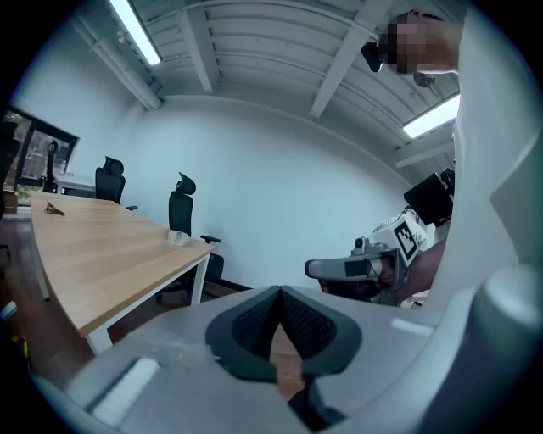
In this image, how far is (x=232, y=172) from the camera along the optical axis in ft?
5.134

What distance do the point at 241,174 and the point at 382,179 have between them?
2340mm

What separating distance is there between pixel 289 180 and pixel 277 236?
768 millimetres

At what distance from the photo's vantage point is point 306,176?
1.674 m

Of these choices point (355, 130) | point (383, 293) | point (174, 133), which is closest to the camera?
point (383, 293)

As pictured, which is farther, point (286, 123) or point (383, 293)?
point (286, 123)

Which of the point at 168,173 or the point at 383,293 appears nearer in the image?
the point at 383,293

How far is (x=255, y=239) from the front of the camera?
5.322 feet

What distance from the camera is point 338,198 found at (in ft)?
5.687

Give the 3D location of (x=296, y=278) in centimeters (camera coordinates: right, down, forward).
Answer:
(29.5, 80.9, 169.3)

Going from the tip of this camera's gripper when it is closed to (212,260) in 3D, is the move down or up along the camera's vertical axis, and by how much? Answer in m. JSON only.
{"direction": "down", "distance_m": 0.367}

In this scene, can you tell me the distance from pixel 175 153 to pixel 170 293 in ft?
6.154

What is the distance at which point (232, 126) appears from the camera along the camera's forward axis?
5.049 feet

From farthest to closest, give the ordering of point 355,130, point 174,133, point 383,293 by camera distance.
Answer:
1. point 355,130
2. point 174,133
3. point 383,293

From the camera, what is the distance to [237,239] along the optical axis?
5.238ft

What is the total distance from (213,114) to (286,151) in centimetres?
127.0

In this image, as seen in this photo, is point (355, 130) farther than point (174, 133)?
Yes

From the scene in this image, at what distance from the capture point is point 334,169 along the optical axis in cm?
171.7

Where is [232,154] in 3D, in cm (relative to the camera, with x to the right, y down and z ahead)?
(-56.8, -88.7, 155.8)

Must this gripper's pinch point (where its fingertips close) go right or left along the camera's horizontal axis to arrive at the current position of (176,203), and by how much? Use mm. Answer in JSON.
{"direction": "left", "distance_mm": 836}

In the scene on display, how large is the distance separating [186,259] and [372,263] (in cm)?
65.4

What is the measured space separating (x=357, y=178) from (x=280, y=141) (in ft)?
4.293

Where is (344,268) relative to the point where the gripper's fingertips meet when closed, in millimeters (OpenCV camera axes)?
(85, 10, 44)

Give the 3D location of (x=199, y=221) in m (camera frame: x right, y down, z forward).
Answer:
(-0.987, 0.012, 1.535)

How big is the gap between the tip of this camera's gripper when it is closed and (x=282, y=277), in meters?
1.728

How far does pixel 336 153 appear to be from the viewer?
5.631 feet

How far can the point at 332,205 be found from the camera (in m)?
1.723
